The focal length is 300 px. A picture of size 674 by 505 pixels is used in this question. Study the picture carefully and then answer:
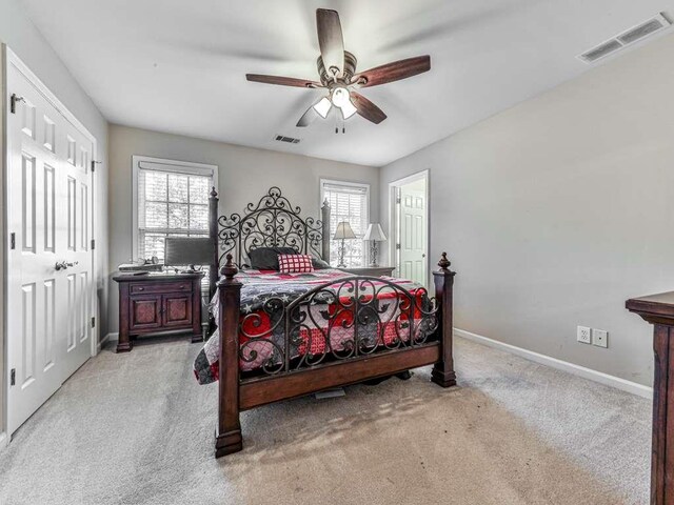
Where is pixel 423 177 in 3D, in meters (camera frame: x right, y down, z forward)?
(1.27, -1.10, 4.32)

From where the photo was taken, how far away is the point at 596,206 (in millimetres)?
2473

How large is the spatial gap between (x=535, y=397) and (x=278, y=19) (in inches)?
125

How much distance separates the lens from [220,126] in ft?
11.8

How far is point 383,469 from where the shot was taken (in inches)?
57.5

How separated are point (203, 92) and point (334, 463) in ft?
10.4

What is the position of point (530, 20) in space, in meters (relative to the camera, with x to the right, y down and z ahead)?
(1.27, -1.52, 1.94)

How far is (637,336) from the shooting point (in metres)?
2.23

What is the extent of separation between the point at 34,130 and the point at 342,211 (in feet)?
12.2

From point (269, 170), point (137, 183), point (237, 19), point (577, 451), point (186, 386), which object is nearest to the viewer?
point (577, 451)

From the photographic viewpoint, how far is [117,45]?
7.25 feet

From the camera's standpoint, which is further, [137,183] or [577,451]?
[137,183]

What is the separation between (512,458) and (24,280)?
299 cm

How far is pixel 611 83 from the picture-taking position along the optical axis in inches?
93.1

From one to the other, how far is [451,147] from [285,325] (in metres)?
3.26

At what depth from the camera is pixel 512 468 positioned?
4.81 feet

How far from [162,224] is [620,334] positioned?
15.8 ft

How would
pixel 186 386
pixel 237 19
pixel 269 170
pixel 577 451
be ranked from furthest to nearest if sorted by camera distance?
pixel 269 170 > pixel 186 386 > pixel 237 19 > pixel 577 451

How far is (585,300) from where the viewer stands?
2535 mm

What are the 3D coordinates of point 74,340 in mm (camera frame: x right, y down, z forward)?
(-2275, 761, 2564)

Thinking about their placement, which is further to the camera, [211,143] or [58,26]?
[211,143]

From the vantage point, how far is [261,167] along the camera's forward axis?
4.34 metres

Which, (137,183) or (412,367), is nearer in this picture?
(412,367)
